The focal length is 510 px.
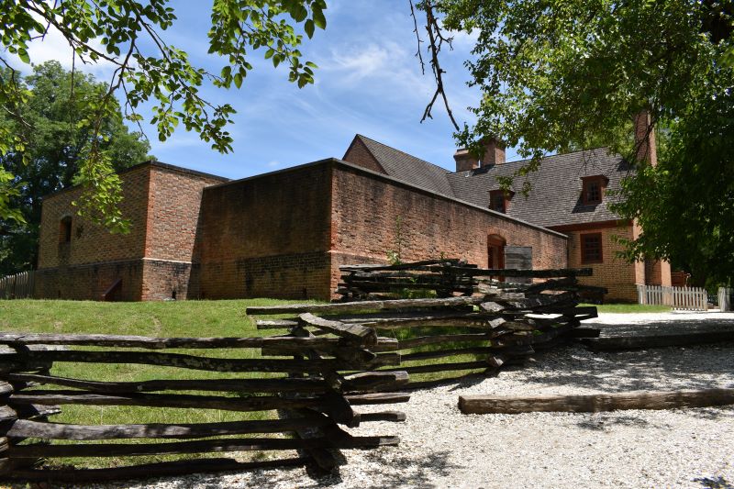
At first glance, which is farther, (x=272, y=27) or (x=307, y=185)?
(x=307, y=185)

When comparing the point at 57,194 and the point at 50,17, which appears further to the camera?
the point at 57,194

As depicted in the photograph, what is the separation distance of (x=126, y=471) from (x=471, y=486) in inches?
101

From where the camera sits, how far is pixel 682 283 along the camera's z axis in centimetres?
2877

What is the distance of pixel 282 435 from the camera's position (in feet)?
16.6

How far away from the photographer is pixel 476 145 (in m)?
9.05

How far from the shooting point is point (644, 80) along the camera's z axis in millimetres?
10062

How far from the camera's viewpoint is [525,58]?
13.1 m

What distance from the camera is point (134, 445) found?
3.89 metres

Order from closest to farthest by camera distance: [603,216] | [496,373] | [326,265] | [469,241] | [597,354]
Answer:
1. [496,373]
2. [597,354]
3. [326,265]
4. [469,241]
5. [603,216]

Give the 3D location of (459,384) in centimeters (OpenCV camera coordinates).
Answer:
(128, 194, 707)

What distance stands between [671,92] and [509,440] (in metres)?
8.12

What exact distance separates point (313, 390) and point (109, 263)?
1527 cm

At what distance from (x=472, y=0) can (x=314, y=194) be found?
21.4 feet

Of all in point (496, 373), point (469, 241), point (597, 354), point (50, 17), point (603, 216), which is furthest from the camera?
point (603, 216)

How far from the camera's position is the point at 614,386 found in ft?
21.8

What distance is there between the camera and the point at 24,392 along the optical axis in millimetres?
3887

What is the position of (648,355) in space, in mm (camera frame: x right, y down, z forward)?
(4969, 1962, 9016)

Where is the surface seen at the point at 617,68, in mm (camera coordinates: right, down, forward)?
(4747, -3345, 9688)

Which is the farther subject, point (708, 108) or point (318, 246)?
point (318, 246)

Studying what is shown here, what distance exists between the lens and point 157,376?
7008mm

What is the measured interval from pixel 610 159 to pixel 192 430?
2956 cm

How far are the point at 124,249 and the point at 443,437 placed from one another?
14723mm
